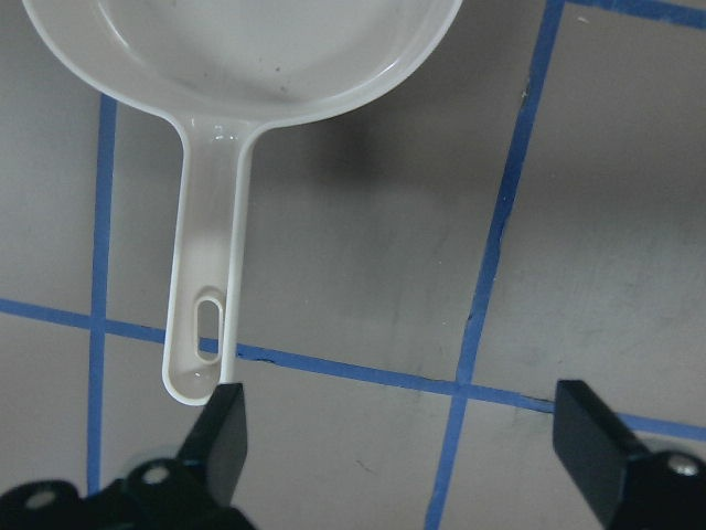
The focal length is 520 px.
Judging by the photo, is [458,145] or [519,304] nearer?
[458,145]

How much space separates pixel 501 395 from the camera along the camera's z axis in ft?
1.091

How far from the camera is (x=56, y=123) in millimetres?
306

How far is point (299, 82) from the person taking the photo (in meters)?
0.289

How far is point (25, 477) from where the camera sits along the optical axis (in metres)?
0.367

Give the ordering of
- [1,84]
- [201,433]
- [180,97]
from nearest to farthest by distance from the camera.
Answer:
[201,433] < [180,97] < [1,84]

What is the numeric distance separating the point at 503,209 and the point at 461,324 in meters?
0.075

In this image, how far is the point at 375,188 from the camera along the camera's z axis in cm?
30.5

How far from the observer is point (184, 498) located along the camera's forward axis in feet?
0.296

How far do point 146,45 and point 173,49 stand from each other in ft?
0.050

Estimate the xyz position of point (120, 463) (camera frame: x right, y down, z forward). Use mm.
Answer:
(-169, 139, 360)

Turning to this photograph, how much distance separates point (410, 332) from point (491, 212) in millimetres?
89

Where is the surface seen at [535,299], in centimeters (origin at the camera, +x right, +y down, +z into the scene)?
(10.6, 2.2, 31.6)

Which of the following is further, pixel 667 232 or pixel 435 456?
pixel 435 456

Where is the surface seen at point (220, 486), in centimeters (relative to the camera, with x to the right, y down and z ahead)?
(-3.1, 4.9, 11.3)

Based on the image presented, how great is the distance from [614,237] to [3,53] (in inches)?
14.68

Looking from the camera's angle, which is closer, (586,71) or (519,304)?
(586,71)

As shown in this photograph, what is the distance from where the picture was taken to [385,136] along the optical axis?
297mm

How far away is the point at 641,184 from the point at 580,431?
22.0 centimetres

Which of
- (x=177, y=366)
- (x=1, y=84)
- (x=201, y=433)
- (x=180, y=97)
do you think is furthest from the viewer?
(x=1, y=84)

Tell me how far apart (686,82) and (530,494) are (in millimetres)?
272

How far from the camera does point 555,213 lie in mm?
303

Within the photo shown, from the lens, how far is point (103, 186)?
31.3 cm
